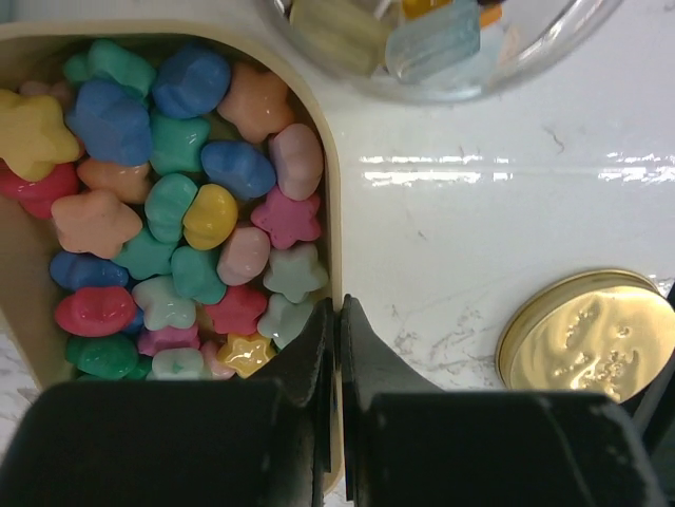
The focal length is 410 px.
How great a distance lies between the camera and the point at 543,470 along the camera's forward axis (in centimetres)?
3.0

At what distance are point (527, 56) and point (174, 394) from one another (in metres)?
0.152

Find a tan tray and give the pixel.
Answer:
[329,190]

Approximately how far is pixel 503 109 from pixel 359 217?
0.213 ft

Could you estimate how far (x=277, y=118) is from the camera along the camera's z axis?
12.4 centimetres

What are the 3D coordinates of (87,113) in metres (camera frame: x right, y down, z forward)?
(-0.068, -0.037, 0.109)

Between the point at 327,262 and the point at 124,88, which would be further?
the point at 327,262

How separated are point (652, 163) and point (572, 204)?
0.034 meters

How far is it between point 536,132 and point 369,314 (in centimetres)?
9.9

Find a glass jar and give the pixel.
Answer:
(443, 53)

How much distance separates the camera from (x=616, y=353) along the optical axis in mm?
195

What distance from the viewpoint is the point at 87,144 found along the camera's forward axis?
0.115m

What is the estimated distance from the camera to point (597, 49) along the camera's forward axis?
0.460 ft

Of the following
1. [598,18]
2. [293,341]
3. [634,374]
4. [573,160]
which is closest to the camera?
[293,341]

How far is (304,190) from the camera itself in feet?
0.436

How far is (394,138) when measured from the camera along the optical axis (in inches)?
5.86

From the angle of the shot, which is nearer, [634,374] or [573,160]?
[573,160]

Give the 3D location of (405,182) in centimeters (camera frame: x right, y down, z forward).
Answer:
(2.4, -2.8, 15.7)

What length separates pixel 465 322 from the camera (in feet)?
0.632
